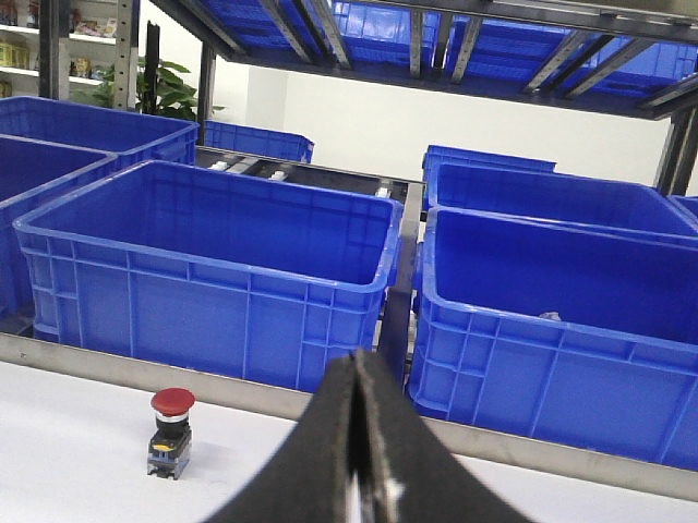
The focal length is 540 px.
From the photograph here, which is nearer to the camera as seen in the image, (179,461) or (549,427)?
(179,461)

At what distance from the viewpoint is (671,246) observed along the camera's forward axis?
81.4 cm

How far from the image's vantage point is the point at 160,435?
1.653 ft

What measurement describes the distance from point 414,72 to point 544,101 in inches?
22.49

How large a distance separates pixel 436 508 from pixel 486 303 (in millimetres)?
860

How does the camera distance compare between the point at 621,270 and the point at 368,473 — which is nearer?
the point at 368,473

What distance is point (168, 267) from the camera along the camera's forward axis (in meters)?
0.597

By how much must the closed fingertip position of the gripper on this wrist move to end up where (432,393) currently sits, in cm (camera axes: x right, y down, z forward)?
(9.5, 13.1, 49.1)

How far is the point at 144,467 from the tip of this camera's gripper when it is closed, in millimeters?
483

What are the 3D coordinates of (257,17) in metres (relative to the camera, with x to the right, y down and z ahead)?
(-0.324, -0.855, 1.999)

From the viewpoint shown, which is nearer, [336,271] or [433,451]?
[433,451]

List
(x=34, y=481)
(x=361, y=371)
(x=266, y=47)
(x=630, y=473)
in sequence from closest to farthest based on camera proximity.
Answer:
(x=361, y=371) < (x=34, y=481) < (x=630, y=473) < (x=266, y=47)

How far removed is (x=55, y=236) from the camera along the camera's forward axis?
1.964 ft

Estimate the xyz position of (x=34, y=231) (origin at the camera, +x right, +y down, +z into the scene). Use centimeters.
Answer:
(-34.7, -2.0, 60.4)

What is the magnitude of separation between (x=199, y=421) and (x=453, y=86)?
205.8 centimetres

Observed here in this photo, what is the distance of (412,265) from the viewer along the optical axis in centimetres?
100.6

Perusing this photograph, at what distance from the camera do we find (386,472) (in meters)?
0.072

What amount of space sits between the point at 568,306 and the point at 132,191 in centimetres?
71.5

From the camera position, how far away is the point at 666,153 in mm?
2154

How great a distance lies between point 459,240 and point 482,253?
43 mm

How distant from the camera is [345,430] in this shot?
83 mm

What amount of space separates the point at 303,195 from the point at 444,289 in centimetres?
27.9

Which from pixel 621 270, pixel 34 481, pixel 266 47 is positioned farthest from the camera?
pixel 266 47

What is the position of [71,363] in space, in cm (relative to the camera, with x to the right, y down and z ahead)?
(-33.3, 13.9, 65.8)

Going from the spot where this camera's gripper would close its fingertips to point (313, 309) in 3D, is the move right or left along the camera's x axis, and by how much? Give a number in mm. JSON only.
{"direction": "left", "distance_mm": 38}

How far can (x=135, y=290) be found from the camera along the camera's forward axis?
617mm

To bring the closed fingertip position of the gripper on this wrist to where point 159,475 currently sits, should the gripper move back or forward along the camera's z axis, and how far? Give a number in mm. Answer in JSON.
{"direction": "forward", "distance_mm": 395}
